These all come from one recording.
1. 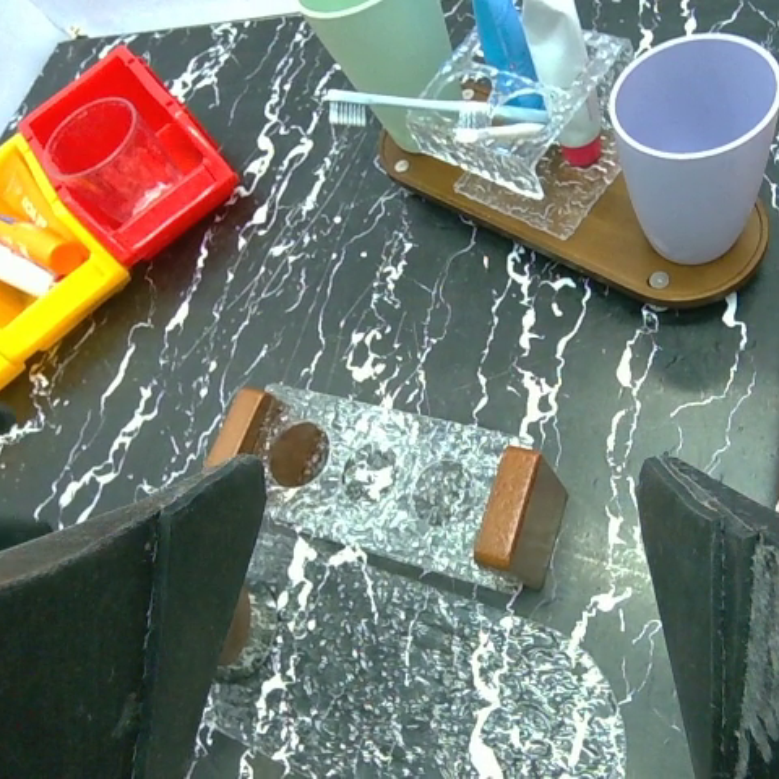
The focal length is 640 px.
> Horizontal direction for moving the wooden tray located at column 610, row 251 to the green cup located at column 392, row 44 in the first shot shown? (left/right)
left
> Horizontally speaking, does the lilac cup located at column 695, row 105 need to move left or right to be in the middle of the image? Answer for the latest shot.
left
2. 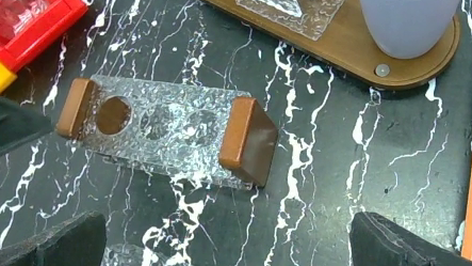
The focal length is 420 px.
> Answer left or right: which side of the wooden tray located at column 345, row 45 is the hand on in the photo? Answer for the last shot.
left
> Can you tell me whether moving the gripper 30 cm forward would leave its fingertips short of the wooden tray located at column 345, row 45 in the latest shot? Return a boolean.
false
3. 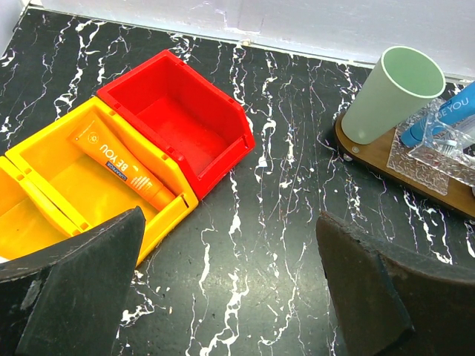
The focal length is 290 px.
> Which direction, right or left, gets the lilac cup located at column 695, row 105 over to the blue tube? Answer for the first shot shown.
left
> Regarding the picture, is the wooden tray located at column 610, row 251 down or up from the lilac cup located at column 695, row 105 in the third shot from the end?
down
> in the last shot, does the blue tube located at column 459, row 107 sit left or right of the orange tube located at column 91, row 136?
right
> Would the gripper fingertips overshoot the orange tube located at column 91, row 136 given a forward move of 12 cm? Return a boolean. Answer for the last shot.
false
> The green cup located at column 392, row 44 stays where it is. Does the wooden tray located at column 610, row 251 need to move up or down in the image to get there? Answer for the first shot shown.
up
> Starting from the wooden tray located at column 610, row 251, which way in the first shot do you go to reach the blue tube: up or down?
up
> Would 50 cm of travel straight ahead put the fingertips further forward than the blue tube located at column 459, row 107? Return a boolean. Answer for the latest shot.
true
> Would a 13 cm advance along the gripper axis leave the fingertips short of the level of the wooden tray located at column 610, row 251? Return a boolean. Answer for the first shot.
true
